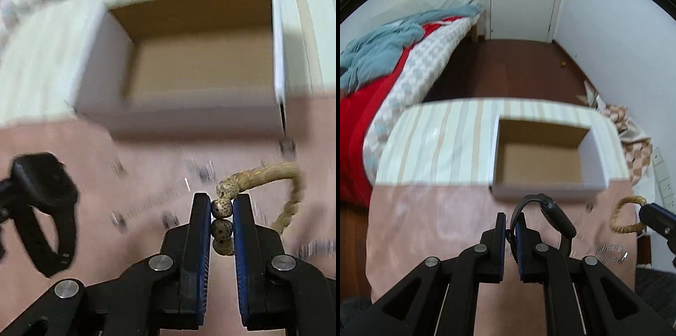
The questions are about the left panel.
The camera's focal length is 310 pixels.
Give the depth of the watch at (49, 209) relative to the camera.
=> The depth is 17.9 cm.
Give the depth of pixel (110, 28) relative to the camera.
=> The depth is 29.7 cm.
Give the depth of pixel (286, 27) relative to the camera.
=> The depth is 27.0 cm.
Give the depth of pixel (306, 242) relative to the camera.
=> The depth is 22.0 cm.
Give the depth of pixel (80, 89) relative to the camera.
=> The depth is 26.8 cm.
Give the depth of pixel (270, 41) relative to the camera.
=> The depth is 26.9 cm.
